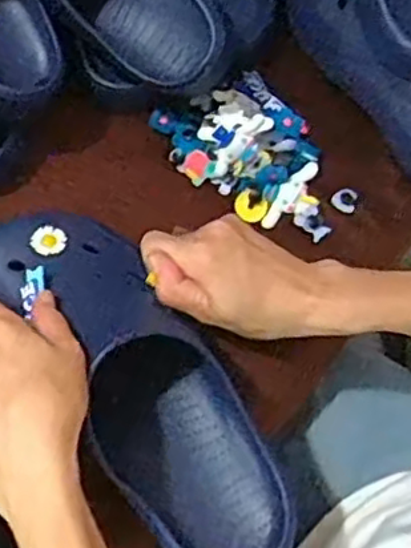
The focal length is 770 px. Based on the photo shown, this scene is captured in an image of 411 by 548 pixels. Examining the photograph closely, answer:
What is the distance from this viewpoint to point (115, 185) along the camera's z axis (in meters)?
0.623

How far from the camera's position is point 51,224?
0.535 metres

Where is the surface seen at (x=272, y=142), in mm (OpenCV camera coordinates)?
(55, -109, 631)

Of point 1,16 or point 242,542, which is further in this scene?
point 1,16

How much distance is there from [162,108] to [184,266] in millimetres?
188

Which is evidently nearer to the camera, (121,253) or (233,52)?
(121,253)

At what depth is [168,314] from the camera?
19.45 inches

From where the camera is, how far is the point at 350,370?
0.692m

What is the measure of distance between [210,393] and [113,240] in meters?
0.124

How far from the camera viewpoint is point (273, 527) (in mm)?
487

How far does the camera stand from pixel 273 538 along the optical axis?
0.485m

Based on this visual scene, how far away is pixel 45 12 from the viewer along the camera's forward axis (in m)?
0.576

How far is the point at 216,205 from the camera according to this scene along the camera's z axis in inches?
24.22

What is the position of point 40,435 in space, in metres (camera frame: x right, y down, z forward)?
(-0.084, 0.081, 0.404)

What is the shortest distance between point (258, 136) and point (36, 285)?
0.225 metres

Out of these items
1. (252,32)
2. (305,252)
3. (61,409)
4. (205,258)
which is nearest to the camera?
(61,409)

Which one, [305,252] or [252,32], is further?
[252,32]

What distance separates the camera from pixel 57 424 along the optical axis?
0.410m

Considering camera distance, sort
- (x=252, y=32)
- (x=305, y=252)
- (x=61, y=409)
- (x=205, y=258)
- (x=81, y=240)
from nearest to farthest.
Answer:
(x=61, y=409) → (x=205, y=258) → (x=81, y=240) → (x=305, y=252) → (x=252, y=32)

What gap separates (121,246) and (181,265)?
0.068 m

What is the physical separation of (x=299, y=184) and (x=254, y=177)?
0.119 feet

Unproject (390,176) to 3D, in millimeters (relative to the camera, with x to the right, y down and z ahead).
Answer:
(149, -80, 625)

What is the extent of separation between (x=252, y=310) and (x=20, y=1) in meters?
0.300
